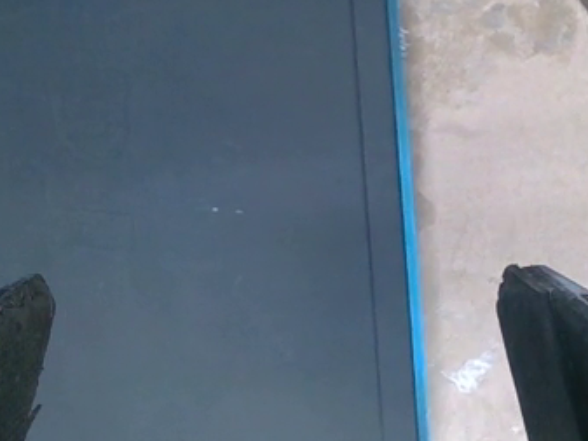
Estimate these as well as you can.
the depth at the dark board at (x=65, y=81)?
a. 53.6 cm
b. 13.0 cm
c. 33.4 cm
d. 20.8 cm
c
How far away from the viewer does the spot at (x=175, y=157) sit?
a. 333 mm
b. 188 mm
a
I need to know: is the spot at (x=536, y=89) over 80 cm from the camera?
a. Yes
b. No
b
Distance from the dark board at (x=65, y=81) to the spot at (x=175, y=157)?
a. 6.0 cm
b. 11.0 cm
a
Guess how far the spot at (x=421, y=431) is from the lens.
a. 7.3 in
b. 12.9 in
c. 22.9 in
b
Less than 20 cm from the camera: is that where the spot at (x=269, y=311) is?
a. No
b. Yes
a
